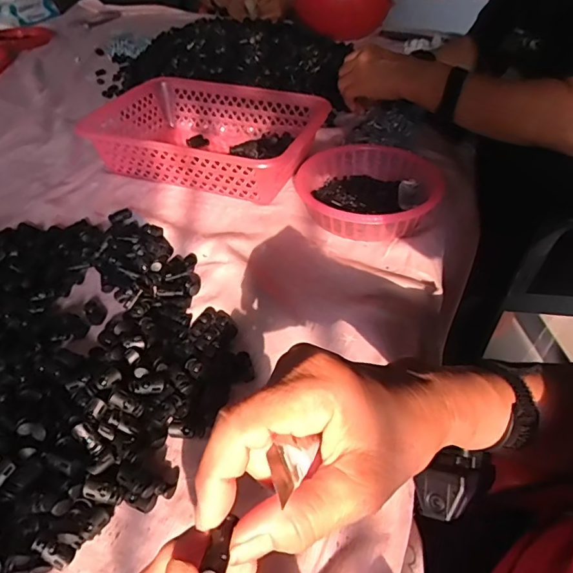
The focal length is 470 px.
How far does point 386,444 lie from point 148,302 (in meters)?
0.321

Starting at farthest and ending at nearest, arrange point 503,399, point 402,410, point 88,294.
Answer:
point 88,294 > point 503,399 > point 402,410

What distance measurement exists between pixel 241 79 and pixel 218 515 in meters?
0.770

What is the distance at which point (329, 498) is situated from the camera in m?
0.198

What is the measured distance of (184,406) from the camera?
0.380 m

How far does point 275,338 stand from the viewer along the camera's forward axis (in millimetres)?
437

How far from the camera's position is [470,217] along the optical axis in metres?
0.664

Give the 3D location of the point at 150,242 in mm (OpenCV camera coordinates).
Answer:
(-153, -50, 533)

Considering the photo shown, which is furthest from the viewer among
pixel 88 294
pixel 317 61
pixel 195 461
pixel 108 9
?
pixel 108 9

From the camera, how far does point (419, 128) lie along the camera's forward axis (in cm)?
71.0

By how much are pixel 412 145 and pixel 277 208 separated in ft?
0.858

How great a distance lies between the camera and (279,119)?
0.699 metres

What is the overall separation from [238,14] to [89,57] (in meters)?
0.392

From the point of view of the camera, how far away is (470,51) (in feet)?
2.596

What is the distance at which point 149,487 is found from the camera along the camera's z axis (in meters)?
0.328

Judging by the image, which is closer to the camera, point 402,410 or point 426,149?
point 402,410

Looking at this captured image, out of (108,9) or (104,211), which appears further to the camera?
(108,9)

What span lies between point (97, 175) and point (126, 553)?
506 millimetres

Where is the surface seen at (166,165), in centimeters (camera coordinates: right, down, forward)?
(-15.4, -15.5, 60.8)

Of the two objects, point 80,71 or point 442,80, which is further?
point 80,71

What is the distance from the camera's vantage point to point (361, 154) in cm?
63.0

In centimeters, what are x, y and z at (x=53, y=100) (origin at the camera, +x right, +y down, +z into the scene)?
(-41.5, -33.1, 84.5)

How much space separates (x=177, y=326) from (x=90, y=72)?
0.743 metres
